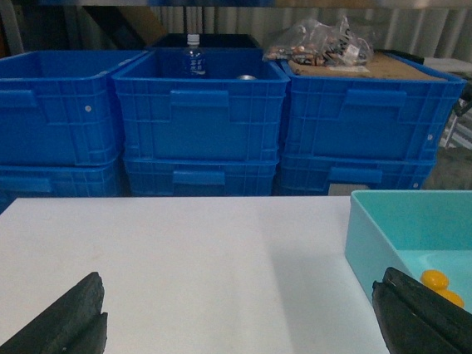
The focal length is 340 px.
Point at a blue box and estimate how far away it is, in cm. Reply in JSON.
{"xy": [151, 178], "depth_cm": 67.4}
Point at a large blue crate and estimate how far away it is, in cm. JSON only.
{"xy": [219, 117], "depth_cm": 60.7}
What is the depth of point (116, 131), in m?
0.64
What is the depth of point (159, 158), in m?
0.65
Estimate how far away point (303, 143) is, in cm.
67.0
